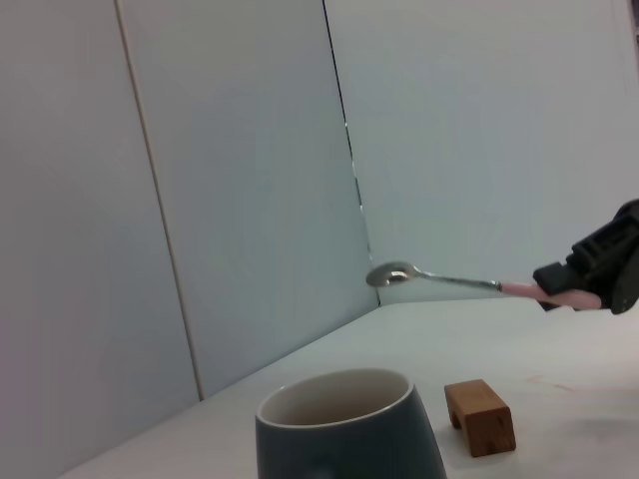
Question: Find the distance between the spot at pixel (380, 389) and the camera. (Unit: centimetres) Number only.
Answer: 30.4

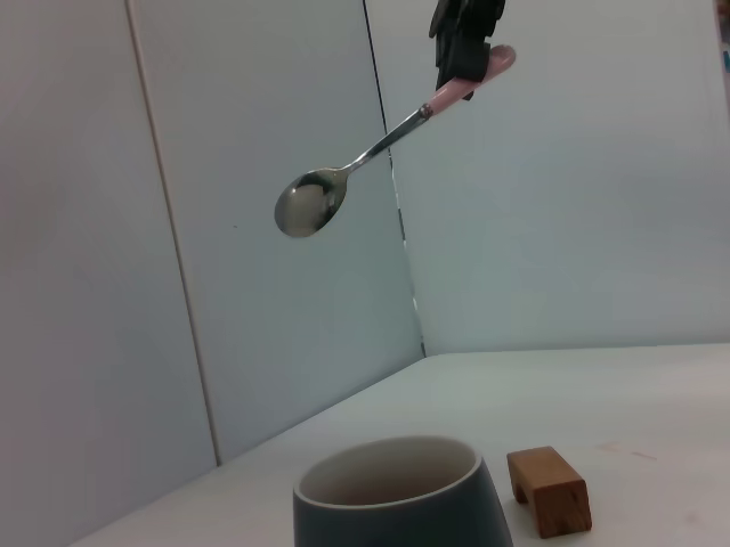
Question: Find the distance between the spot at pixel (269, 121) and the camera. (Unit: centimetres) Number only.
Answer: 74.0

